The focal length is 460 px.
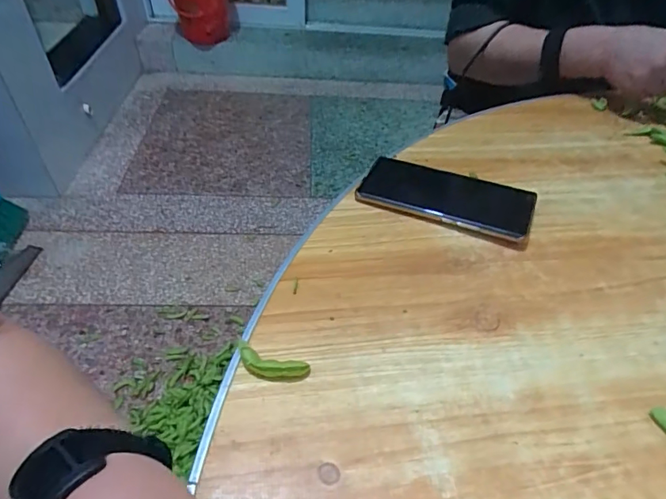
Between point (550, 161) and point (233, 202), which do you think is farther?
point (233, 202)

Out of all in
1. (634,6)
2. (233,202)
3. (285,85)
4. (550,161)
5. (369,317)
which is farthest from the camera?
(285,85)

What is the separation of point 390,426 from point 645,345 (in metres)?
0.208

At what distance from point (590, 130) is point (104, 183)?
1.368 meters

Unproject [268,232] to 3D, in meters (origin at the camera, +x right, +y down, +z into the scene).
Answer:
(-0.195, -0.050, 1.397)

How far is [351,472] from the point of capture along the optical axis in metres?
0.268

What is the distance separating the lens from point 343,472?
10.55 inches

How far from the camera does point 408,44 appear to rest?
1.497m

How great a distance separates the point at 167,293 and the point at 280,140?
628 millimetres

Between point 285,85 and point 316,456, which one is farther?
point 285,85

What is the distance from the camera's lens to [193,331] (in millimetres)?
1174

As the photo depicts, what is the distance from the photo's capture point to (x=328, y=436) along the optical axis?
0.284m

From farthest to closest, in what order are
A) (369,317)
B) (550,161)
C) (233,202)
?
1. (233,202)
2. (550,161)
3. (369,317)

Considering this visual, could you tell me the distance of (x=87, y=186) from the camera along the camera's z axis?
56.76 inches

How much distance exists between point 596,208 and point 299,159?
1.187 meters

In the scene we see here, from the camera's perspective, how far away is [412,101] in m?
1.665

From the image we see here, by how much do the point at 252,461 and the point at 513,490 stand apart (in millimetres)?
155

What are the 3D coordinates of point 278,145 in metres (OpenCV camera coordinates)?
(-0.180, -0.348, 1.544)

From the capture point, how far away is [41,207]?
137.3cm

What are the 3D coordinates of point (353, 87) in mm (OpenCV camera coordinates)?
(75, -582, 1654)

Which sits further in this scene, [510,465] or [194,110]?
[194,110]

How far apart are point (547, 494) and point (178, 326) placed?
3.513 ft

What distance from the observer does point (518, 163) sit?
0.507 m
